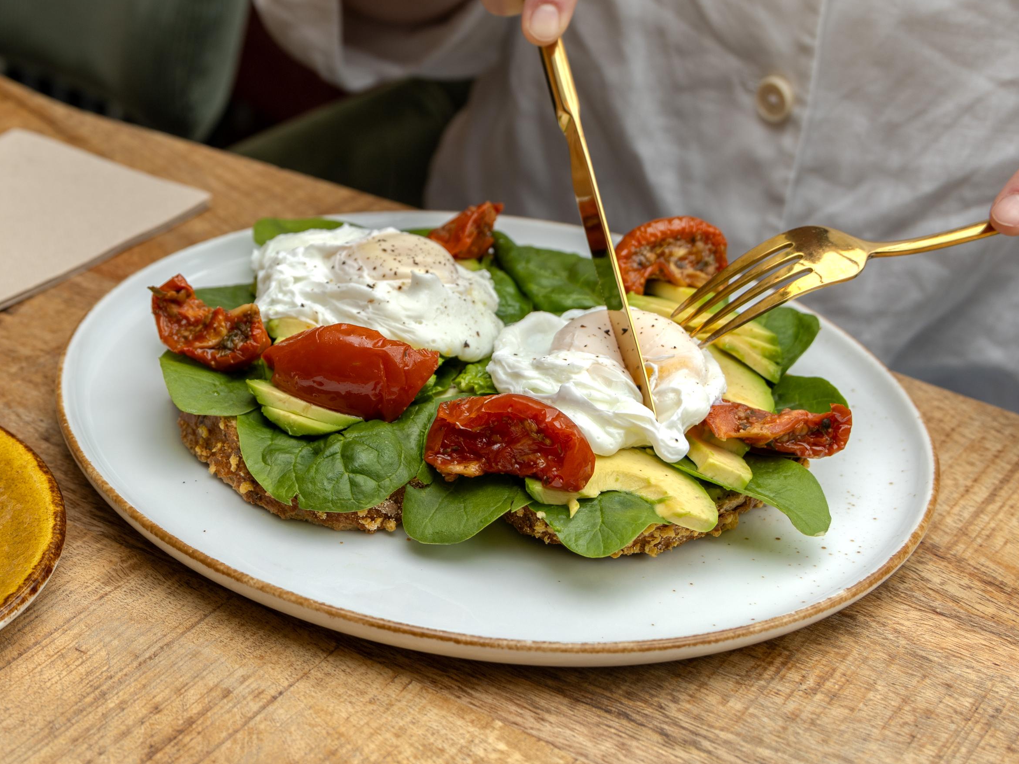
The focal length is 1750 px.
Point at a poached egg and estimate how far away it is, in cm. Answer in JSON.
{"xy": [379, 287], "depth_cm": 55.7}
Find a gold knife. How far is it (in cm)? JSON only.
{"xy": [593, 208], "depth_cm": 55.7}
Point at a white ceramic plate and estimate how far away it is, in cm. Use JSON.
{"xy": [496, 567], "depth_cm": 50.6}
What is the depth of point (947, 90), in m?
0.735
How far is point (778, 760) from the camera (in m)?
0.458
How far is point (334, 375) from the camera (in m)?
0.529
